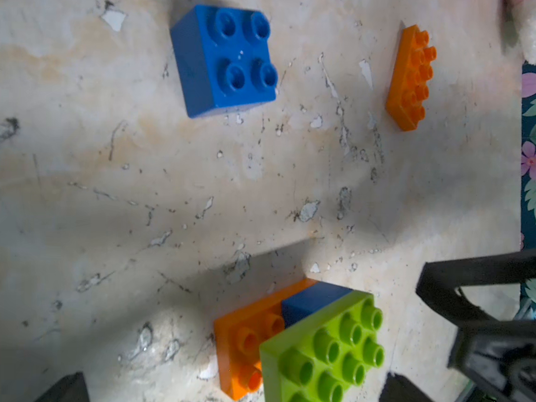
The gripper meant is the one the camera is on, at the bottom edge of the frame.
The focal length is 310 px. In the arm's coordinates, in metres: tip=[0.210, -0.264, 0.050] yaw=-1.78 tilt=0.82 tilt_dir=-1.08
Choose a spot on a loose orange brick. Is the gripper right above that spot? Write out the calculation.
Loose orange brick: at (409, 78)
Where the gripper would land: (179, 351)
Offset right in the picture ~ 0.170 m
Offset up in the picture ~ 0.143 m
Picture right, in the arm's axes = (cos(yaw), sin(yaw)) = (cos(-1.78), sin(-1.78)) = (-0.208, -0.978)
Picture up, in the arm's axes = (-sin(yaw), cos(yaw)) = (0.978, -0.208)
Move = offset right * picture right + offset up * picture up = 0.170 * (-0.208, -0.978) + 0.143 * (0.978, -0.208) = (0.104, -0.196) m
New position = tip + move = (0.210, -0.264) + (0.104, -0.196) = (0.314, -0.460) m
Distance to move = sqrt(0.104**2 + (-0.196)**2) = 0.222 m
Lined up (within 0.02 m)? 0.222 >= 0.02, so no
